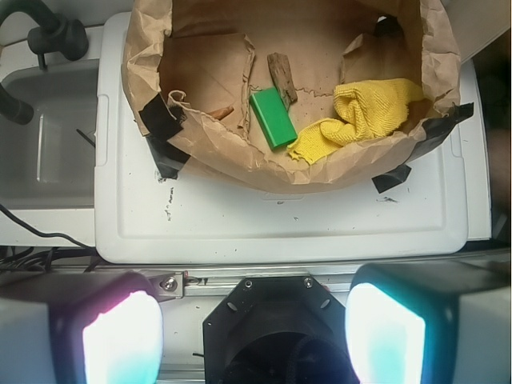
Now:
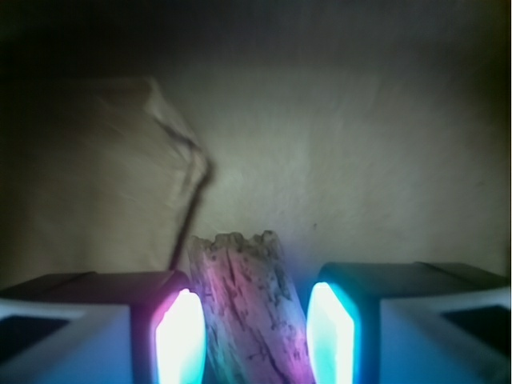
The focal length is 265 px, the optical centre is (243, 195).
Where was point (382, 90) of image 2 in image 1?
[297, 32]
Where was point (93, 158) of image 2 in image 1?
[224, 54]
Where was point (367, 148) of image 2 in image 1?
[294, 46]
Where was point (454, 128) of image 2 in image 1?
[317, 39]
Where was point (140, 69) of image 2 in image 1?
[234, 31]
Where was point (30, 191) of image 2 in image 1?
[208, 64]
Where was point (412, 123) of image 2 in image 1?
[305, 39]
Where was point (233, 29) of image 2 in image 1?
[257, 19]
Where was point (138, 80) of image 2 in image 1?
[234, 34]
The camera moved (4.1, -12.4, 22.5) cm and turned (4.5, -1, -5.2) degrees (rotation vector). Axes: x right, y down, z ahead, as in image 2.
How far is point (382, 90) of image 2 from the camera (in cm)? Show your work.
Same point in image 1: (297, 32)
Lens distortion: too large to triangulate
Estimated depth ≈ 7.4 cm
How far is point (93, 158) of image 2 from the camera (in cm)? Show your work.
Same point in image 1: (224, 54)
Lens distortion: small
Without the rotation = (224, 54) rotated by (-4.5, 1, 5.2) degrees = (241, 79)
Parallax in x = 241 - 93 = 148 px
Pixels from centre = 241 - 243 = -2 px
Depth = (focal length * move right - pixels from centre * move ahead) / parallax = (265 * 4.1 - (-2) * 22.5) / 148 = (1086.5 - (-45)) / 148 = 1131.5 / 148 = 7.6 cm
